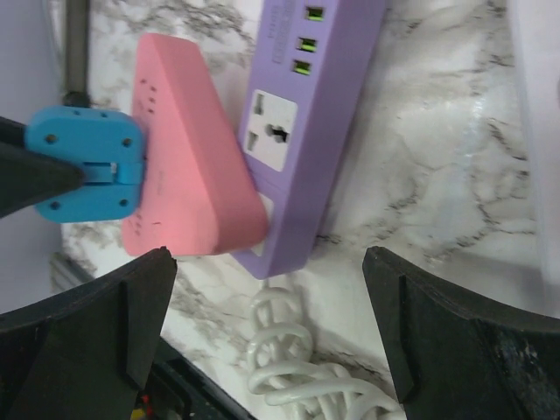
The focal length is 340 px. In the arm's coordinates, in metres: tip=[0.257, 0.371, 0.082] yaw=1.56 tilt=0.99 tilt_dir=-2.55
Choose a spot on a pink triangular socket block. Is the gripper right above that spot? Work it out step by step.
Pink triangular socket block: at (201, 207)
Going straight down, the gripper lands at: (347, 234)
Gap right in the image ~ -0.039 m
Gap up in the image ~ 0.020 m
Image right, in the arm's axes = (cos(yaw), sin(yaw)) = (cos(1.56), sin(1.56)) = (0.011, 1.000)
Image up, in the arm's axes = (-sin(yaw), cos(yaw)) = (-1.000, 0.011)
Move = gap right * image right + gap up * image up = -0.039 * (0.011, 1.000) + 0.020 * (-1.000, 0.011) = (-0.020, -0.039) m
Goal = tip + move = (0.257, 0.371) + (-0.020, -0.039) = (0.237, 0.332) m
Length of the move = sqrt((-0.020)**2 + (-0.039)**2) = 0.044 m
Lined up (within 0.02 m)? 0.044 >= 0.02, so no
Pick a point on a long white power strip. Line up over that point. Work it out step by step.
Long white power strip: at (535, 30)
Going straight down, the gripper lands at: (347, 234)
Gap right in the image ~ 0.087 m
Gap up in the image ~ 0.081 m
Image right, in the arm's axes = (cos(yaw), sin(yaw)) = (cos(1.56), sin(1.56)) = (0.011, 1.000)
Image up, in the arm's axes = (-sin(yaw), cos(yaw)) = (-1.000, 0.011)
Move = gap right * image right + gap up * image up = 0.087 * (0.011, 1.000) + 0.081 * (-1.000, 0.011) = (-0.080, 0.088) m
Goal = tip + move = (0.257, 0.371) + (-0.080, 0.088) = (0.177, 0.459) m
Length of the move = sqrt((-0.080)**2 + 0.088**2) = 0.119 m
Already lined up (within 0.02 m)? 0.119 >= 0.02, so no
